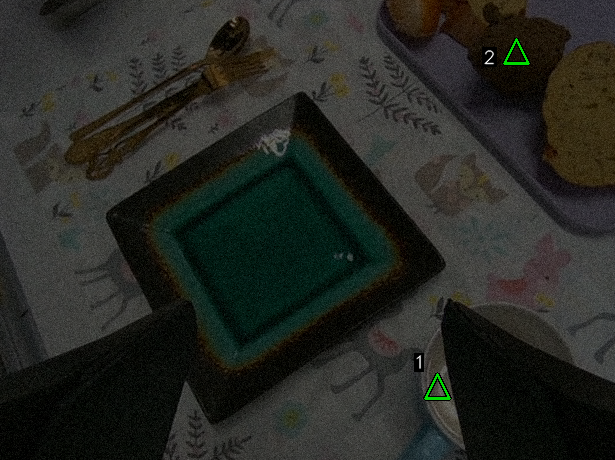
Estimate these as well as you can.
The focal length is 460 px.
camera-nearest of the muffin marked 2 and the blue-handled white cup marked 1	the blue-handled white cup
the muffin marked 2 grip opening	6.5 cm
